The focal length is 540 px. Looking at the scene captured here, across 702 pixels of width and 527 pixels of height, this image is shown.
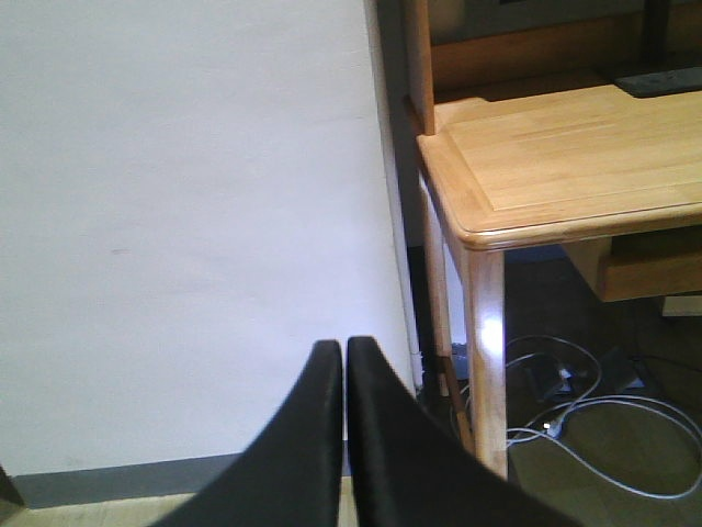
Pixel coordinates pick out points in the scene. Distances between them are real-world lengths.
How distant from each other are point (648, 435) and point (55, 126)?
1286 mm

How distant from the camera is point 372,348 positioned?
0.109 m

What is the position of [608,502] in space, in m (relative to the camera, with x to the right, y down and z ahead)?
(0.523, 0.511, 1.067)

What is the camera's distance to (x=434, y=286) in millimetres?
1180

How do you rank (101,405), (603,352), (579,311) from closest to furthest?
(101,405) → (603,352) → (579,311)

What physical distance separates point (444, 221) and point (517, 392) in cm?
87.7

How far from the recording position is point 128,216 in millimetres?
867

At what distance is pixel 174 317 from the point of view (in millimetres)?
967

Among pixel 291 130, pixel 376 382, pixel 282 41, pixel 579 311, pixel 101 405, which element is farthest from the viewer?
pixel 579 311

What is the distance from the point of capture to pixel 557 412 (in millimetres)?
1262

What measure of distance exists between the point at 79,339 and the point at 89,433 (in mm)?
251

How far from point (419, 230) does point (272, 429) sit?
1091 millimetres

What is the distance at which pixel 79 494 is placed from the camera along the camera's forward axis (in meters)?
1.216

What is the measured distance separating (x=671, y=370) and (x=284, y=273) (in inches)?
39.60

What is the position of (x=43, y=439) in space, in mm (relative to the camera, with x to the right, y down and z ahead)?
(-608, 412, 1130)

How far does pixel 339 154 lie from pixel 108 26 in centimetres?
35.3

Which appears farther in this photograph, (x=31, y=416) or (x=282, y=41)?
(x=31, y=416)

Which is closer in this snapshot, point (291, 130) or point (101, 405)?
point (291, 130)

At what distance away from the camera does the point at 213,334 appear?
98.7 cm

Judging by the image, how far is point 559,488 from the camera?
1.107 metres

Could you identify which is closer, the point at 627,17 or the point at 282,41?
the point at 282,41

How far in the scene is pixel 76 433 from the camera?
111.9 cm

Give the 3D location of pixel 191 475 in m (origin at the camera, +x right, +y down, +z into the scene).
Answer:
(-0.319, 0.511, 1.187)
